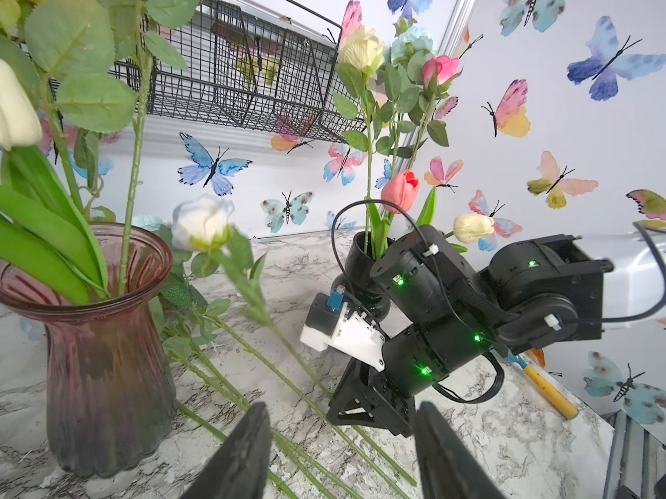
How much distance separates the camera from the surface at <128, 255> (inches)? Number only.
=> 9.4
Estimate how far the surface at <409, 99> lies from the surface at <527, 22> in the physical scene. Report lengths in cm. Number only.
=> 43.7
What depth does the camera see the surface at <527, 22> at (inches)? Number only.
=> 24.5
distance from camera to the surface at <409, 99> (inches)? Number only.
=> 17.6
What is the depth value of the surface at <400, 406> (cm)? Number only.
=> 26.5
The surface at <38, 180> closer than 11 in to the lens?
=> Yes.
